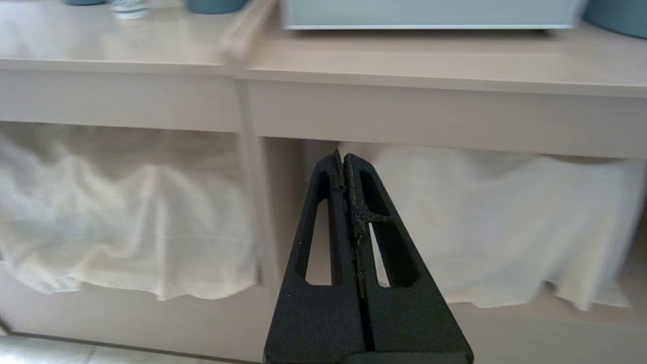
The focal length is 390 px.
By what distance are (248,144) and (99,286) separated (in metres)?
0.585

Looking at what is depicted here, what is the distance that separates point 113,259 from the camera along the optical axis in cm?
83.2

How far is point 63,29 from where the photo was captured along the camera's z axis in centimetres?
58.0

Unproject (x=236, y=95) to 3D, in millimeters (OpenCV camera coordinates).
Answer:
(-114, -112, 507)

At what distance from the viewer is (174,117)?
54.0cm

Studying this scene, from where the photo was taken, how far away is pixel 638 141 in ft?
1.610

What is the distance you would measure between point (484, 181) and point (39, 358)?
1.262 m

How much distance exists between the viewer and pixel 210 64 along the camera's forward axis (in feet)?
1.564

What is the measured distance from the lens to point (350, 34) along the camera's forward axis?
0.546 m

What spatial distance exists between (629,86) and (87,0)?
0.807 meters

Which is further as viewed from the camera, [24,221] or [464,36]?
[24,221]

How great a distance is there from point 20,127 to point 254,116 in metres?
0.694

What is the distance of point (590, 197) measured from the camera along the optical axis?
66.3 cm

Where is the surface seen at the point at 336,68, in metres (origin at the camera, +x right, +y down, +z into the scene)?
(0.014, -0.137, 0.472)

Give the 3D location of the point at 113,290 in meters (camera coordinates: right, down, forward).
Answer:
(-0.482, 0.247, 0.870)

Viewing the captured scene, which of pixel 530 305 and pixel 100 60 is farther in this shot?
pixel 530 305

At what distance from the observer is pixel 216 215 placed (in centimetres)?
79.1

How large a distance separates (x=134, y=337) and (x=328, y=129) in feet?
2.863

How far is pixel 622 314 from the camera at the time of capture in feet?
2.525

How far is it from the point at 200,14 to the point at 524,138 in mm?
509

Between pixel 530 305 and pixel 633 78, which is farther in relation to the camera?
pixel 530 305
